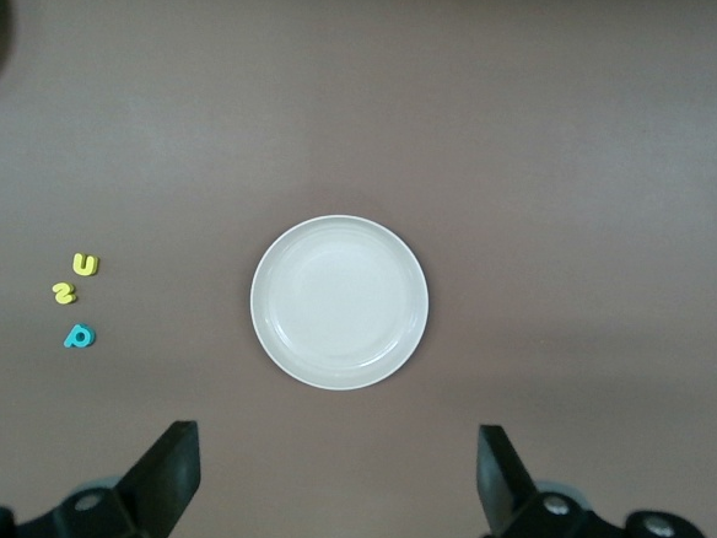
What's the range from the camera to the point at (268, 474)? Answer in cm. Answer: 58.5 centimeters
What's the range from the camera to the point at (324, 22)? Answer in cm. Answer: 52.3 centimeters
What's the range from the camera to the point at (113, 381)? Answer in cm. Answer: 58.1 centimeters
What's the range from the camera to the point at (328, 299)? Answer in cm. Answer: 55.4 centimeters
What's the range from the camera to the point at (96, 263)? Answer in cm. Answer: 56.1 centimeters
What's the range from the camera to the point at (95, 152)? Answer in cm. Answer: 55.1 centimeters
